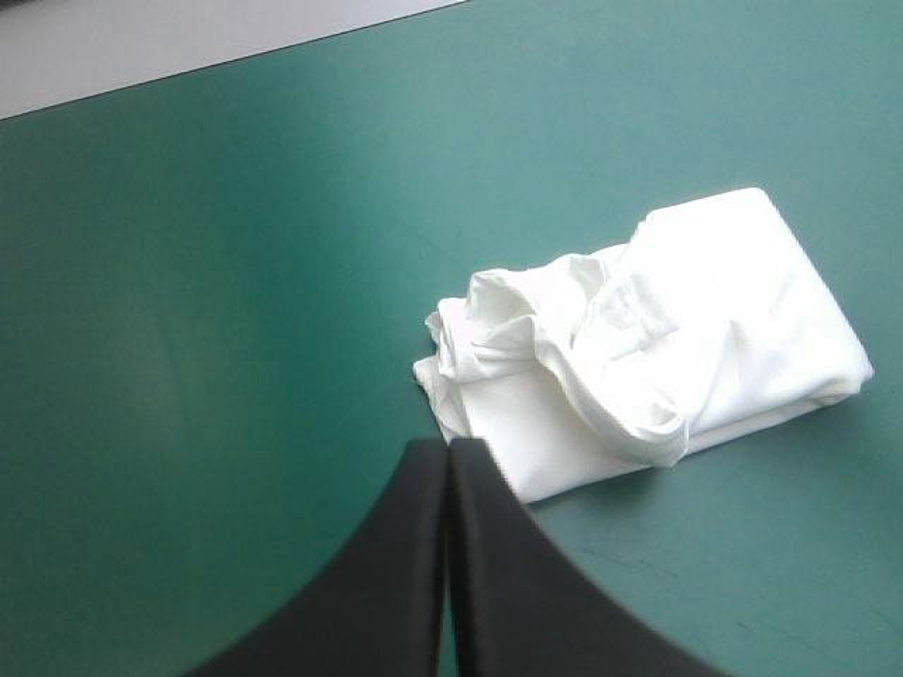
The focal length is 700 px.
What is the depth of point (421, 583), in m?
0.07
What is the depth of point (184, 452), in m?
0.47
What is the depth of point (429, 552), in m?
0.08
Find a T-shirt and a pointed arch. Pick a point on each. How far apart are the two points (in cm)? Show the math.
T-shirt: at (663, 354), depth ≈ 43.9 cm
Pointed arch: at (628, 402), depth ≈ 40.9 cm
Difference in the image plane ≈ 4.0 cm
Depth difference = 43.9 - 40.9 = 3.0 cm
Total distance = √(difference in the image plane² + depth difference²) = √(4.0² + 3.0²) = 5.0 cm
